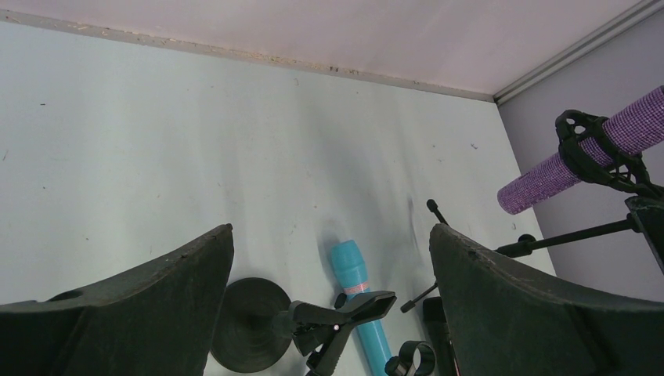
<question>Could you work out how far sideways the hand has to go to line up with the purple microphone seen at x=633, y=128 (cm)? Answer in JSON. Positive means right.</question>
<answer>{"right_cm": 26.9}</answer>
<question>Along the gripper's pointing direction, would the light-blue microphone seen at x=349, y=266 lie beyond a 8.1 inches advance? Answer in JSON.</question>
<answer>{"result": false}</answer>
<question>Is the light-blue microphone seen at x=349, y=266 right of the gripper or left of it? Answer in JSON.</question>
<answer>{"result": "right"}</answer>
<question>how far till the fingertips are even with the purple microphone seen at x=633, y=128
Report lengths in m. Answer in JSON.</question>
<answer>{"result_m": 0.151}</answer>
